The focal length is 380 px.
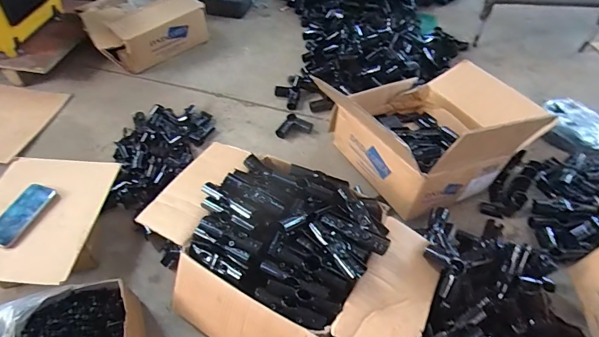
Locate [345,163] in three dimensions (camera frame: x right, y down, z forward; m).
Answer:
(0.131, -0.013, 1.099)

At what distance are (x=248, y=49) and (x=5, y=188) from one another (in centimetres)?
87.2

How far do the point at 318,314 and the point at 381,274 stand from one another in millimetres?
136

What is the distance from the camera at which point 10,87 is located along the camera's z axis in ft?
4.111

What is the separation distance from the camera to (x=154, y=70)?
4.274 feet

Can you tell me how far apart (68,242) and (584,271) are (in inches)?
41.35

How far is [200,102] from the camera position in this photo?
1.174 m

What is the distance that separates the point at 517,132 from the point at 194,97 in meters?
0.895

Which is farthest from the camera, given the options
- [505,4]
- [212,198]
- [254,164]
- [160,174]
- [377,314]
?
[505,4]

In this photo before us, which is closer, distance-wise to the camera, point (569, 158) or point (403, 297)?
point (403, 297)

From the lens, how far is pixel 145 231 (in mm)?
869

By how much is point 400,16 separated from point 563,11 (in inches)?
21.21

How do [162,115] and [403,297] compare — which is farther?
[162,115]

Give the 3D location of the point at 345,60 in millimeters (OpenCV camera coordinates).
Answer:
(143, -335, 1195)

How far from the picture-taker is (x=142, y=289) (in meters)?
0.804

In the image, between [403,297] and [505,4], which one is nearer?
[403,297]

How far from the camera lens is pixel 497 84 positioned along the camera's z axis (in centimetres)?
102.7

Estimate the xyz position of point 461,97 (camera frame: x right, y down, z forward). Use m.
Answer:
(0.447, -0.196, 1.065)

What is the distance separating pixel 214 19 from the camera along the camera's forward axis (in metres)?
1.564

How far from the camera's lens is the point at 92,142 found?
1.096m

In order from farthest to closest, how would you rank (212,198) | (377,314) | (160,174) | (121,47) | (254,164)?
1. (121,47)
2. (160,174)
3. (254,164)
4. (212,198)
5. (377,314)

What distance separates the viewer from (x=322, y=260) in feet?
2.189

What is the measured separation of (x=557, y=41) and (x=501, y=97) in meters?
0.589
